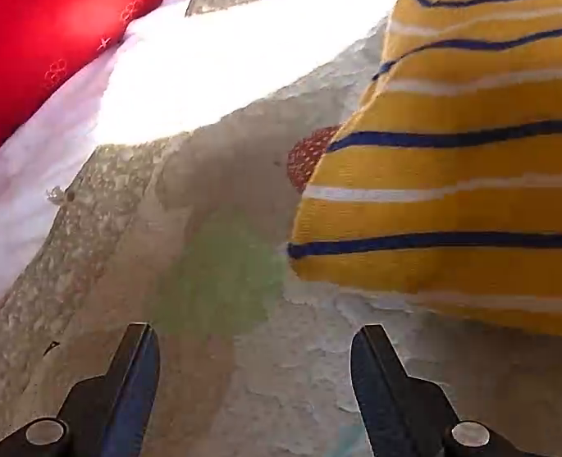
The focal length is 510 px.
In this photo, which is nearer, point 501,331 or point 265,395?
point 501,331

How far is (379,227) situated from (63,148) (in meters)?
0.446

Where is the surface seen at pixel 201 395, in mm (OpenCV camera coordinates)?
(-37, 80, 230)

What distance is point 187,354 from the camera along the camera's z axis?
0.250 meters

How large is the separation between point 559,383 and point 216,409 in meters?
0.147

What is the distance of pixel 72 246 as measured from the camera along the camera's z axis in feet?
1.222

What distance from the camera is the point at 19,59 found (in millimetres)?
567

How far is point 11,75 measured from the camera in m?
0.572

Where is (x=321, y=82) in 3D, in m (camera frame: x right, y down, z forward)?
(0.028, -0.099, 0.334)

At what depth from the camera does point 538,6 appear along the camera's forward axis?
175 mm

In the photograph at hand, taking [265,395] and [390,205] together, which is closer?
[390,205]

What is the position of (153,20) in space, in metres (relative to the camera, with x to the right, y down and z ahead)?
(-0.165, -0.270, 0.602)

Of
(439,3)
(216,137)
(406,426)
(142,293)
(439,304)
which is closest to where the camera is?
(406,426)

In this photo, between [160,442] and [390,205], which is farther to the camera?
[160,442]

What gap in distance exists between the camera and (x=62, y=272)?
1.163 feet

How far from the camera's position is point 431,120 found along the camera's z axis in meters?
0.174

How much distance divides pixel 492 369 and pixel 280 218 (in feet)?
0.479

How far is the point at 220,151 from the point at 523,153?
0.760ft

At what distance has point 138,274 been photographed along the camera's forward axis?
0.310m

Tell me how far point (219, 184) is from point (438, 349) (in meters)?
0.187

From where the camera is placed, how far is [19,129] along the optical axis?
0.623m

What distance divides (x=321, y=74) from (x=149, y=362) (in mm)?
278

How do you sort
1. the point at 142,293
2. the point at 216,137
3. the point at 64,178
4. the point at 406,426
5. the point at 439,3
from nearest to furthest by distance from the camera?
the point at 406,426 < the point at 439,3 < the point at 142,293 < the point at 216,137 < the point at 64,178
